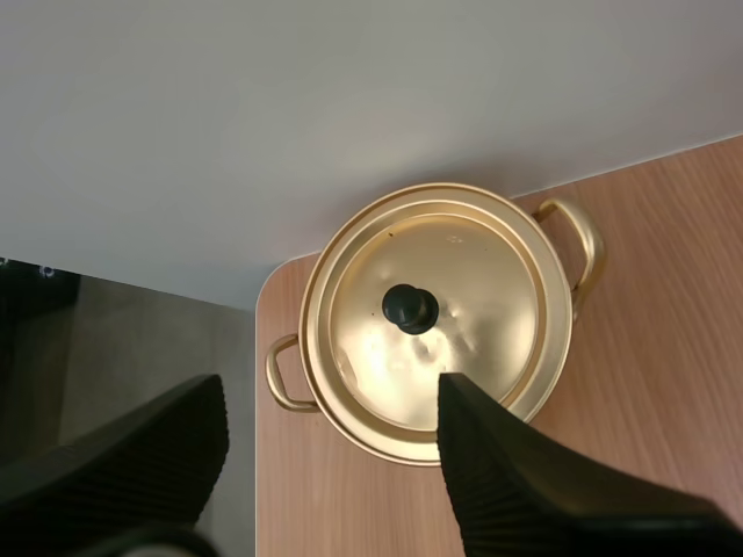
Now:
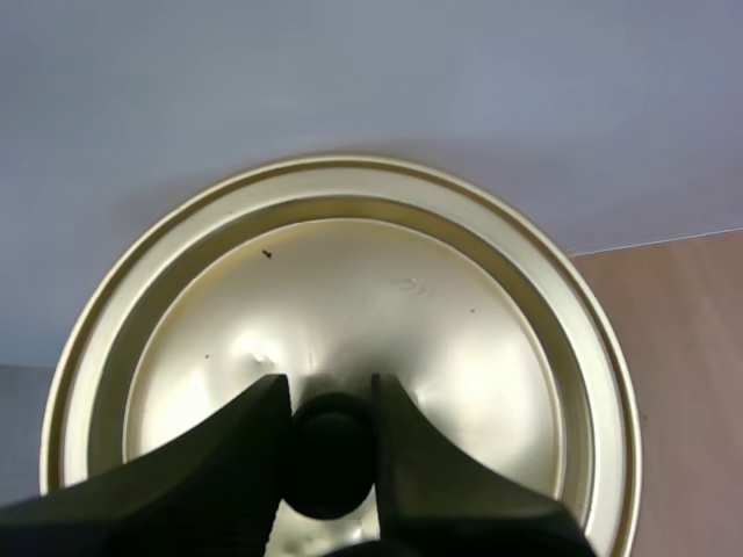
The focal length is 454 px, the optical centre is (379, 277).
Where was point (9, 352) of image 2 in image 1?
[208, 276]
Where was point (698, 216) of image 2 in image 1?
out of view
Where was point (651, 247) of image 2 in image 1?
out of view
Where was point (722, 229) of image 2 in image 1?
out of view
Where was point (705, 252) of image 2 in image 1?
out of view
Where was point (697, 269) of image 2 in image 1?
out of view
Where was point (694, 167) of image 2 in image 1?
out of view
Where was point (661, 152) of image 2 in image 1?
out of view
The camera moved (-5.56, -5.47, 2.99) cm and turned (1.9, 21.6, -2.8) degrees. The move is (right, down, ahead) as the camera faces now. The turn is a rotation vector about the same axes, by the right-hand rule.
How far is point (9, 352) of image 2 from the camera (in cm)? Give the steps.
Match in image 1: (208, 276)
Lens distortion: small
Without the rotation = (208, 276) rotated by (-1.9, -21.6, 2.8) degrees = (-33, 277)
Shift in y = 277 - 352 = -75 px
Pixels from centre = 277 - 277 = 0 px
Depth = (focal length × move down - pixels from centre × move ahead) / shift = (454 × (-5.47) - 0 × 2.99) / (-75) = (-2483.38 - 0) / (-75) = -2483.38 / (-75) = 33.1 cm
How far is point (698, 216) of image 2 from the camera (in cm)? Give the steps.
Match in image 1: out of view, so can't triangulate
Estimated depth ≈ 27.5 cm
